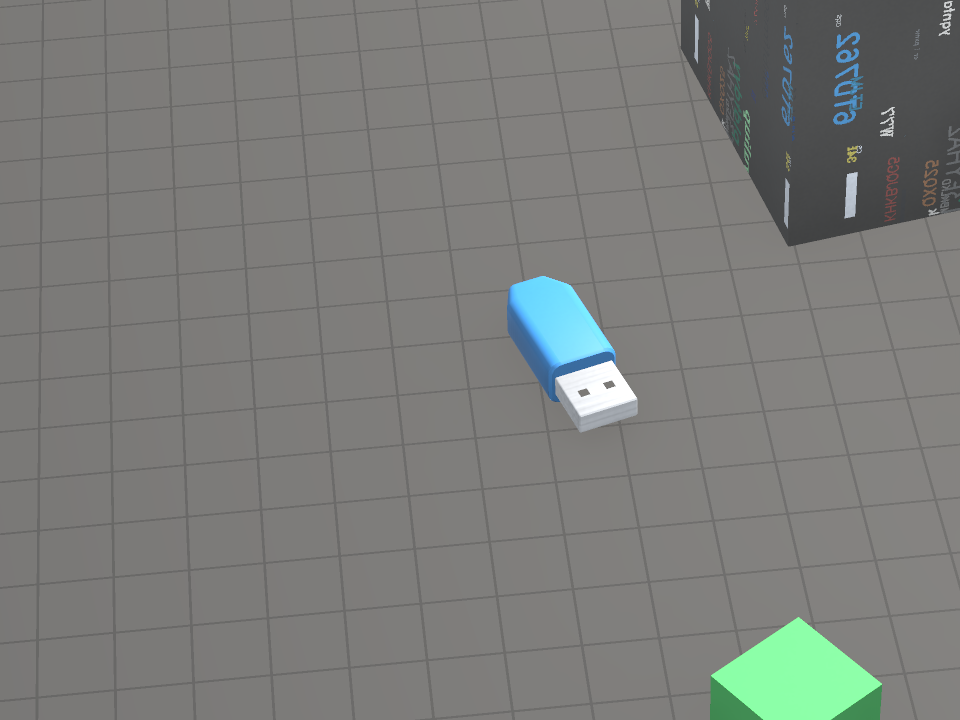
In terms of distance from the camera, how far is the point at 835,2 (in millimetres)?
614

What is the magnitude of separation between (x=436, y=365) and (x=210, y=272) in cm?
5.5

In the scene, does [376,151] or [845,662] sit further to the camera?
[376,151]

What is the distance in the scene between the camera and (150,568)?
59.4cm

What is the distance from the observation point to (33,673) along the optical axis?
1.888 feet

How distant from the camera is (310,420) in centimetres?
62.1

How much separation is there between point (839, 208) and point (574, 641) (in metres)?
0.122

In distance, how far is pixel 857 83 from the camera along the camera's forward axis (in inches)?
24.74

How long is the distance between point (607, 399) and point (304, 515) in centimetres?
6.1

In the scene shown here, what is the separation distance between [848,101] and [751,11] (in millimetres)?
28

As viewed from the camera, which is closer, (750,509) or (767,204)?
(750,509)

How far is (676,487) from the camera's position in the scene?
1.982 ft

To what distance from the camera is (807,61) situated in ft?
2.038

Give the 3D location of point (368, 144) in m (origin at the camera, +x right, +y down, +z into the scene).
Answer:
(-0.024, -0.046, 0.683)

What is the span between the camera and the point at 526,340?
0.624 meters

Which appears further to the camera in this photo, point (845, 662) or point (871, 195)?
point (871, 195)

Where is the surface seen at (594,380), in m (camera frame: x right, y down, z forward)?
(0.022, 0.004, 0.615)
